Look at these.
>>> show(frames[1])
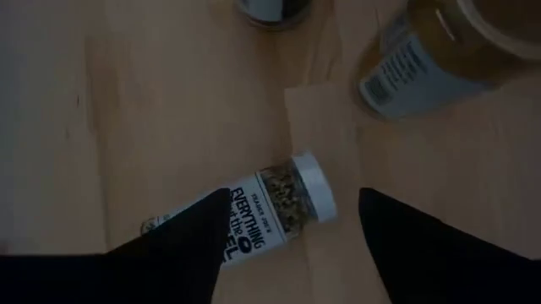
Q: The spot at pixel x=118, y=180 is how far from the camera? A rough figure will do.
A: ~0.19m
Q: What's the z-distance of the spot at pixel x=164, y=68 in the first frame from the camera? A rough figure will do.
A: ~0.20m
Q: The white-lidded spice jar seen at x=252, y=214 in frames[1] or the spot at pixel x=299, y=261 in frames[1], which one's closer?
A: The white-lidded spice jar seen at x=252, y=214 in frames[1]
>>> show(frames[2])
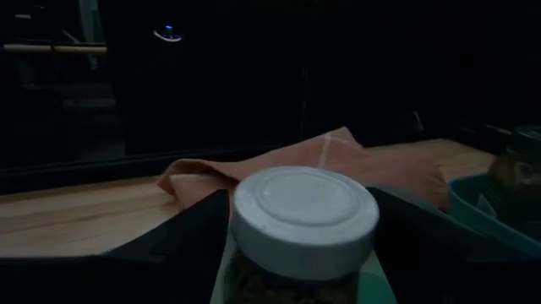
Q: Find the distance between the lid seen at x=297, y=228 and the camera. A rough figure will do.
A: ~0.07m
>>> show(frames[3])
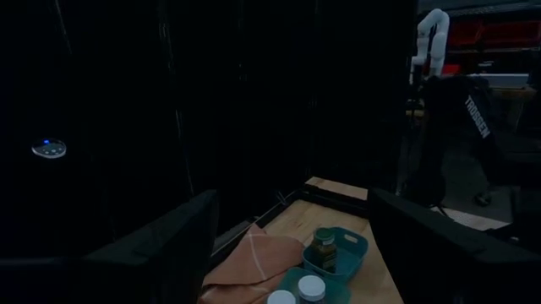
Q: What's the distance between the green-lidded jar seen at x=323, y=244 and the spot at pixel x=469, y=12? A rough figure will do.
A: ~4.35m
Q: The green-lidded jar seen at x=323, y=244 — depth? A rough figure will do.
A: ~0.58m
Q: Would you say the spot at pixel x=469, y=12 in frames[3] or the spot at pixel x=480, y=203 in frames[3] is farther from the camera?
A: The spot at pixel x=469, y=12 in frames[3]
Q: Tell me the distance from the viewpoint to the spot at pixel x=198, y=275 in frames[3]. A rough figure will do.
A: ~0.08m
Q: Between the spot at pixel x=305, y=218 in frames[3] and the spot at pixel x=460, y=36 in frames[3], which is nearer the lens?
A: The spot at pixel x=305, y=218 in frames[3]
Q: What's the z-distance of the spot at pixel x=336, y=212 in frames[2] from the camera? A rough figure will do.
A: ~0.07m
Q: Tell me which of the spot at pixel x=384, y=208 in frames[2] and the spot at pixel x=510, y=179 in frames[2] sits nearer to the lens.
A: The spot at pixel x=384, y=208 in frames[2]
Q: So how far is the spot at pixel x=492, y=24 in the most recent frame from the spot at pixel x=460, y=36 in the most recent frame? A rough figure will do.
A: ~0.33m
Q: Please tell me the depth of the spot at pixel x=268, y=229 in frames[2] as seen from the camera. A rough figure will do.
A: ~0.07m
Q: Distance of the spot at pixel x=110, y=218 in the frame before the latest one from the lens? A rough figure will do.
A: ~0.23m
